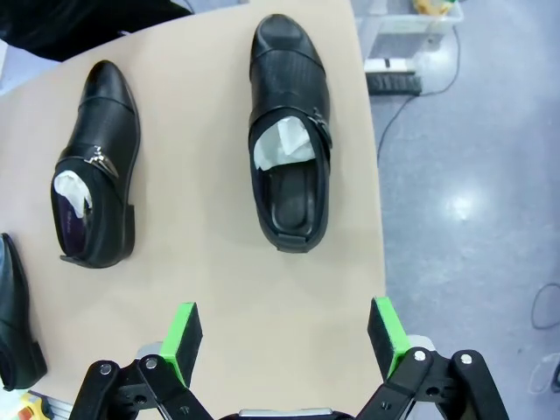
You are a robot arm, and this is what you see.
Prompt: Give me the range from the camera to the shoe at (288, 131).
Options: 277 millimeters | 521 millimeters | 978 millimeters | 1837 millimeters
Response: 277 millimeters

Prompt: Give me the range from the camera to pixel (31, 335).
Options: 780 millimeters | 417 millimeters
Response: 417 millimeters

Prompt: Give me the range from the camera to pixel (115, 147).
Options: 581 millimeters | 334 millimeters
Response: 334 millimeters

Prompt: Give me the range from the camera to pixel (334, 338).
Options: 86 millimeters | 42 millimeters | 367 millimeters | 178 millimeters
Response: 367 millimeters

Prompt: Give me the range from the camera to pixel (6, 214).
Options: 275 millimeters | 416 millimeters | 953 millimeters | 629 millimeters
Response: 416 millimeters

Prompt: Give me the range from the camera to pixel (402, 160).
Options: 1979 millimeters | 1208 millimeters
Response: 1208 millimeters

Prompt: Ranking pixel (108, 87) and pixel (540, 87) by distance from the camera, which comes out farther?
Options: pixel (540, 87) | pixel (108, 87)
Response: pixel (540, 87)

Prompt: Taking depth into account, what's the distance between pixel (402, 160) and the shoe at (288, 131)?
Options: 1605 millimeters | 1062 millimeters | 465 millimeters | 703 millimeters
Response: 1062 millimeters

